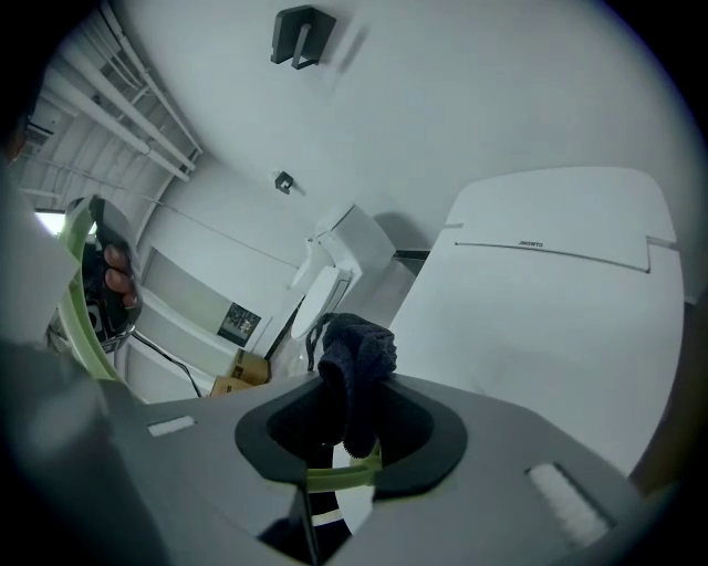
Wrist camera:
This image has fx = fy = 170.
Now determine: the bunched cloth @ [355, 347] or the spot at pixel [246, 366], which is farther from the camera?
spot at pixel [246, 366]
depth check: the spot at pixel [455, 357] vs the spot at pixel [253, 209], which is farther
spot at pixel [253, 209]
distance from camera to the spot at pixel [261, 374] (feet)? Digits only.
7.4
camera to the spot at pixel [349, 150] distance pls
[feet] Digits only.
1.9
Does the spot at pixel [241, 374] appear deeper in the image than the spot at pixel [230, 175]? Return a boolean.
true
